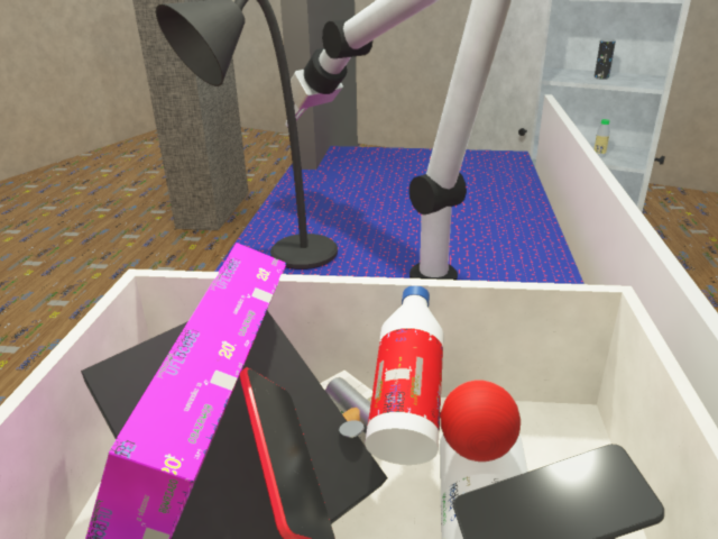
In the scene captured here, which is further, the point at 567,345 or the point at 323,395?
the point at 567,345

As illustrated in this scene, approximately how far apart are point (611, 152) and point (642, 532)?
1933mm

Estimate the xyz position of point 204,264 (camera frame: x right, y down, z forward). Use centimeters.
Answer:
(-70.5, -2.3, 268.9)

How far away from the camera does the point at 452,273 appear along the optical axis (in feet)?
3.205

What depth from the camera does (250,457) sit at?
54.1cm

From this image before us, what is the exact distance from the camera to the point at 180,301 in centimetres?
72.2

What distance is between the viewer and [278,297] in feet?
2.310

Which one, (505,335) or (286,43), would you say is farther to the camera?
(286,43)

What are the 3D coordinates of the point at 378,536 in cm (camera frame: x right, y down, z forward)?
(1.9, 26.4, 57.6)

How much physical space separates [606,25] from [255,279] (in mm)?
2085

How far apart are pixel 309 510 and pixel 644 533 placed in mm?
344

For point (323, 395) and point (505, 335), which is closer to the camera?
point (323, 395)

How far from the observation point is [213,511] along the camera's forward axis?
1.665 ft

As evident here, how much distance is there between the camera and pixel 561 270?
1.052 m

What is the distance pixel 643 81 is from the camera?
6.680ft

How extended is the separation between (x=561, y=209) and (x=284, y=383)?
0.962 metres

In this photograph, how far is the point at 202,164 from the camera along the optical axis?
284.3cm
